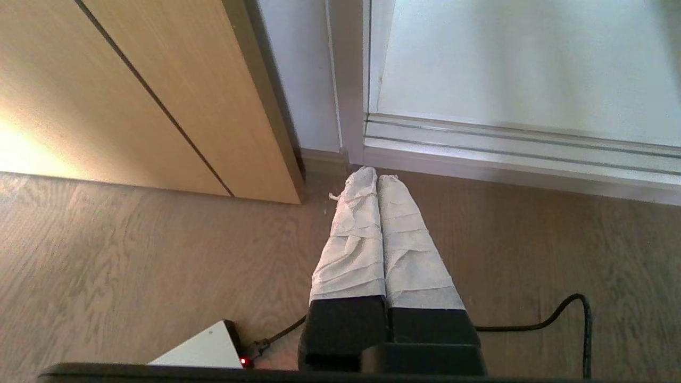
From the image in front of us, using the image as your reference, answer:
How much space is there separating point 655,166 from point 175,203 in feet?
3.322

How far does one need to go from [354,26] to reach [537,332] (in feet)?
2.032

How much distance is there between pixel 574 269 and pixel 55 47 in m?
0.907

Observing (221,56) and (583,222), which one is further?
(583,222)

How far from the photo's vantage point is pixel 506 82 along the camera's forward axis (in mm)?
804

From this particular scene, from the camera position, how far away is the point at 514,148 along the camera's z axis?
0.735 m

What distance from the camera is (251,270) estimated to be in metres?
0.704

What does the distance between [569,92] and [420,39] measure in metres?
0.367

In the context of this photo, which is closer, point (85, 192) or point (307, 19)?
point (307, 19)

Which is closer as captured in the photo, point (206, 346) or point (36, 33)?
point (36, 33)

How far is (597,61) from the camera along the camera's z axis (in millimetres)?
819

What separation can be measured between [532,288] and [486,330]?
128 mm

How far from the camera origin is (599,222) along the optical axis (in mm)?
732

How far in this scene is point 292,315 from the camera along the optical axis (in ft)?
2.180

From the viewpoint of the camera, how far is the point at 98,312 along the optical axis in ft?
2.222

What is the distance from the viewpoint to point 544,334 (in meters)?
0.639

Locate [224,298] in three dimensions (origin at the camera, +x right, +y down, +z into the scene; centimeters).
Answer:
(-23.0, 20.5, 68.2)

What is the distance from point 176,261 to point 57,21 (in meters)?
0.476

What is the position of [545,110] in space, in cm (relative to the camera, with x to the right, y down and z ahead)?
(45.2, -18.5, 76.9)

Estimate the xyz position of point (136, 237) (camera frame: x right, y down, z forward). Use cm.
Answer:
(-43.7, 9.2, 73.7)

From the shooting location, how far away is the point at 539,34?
86.0 centimetres
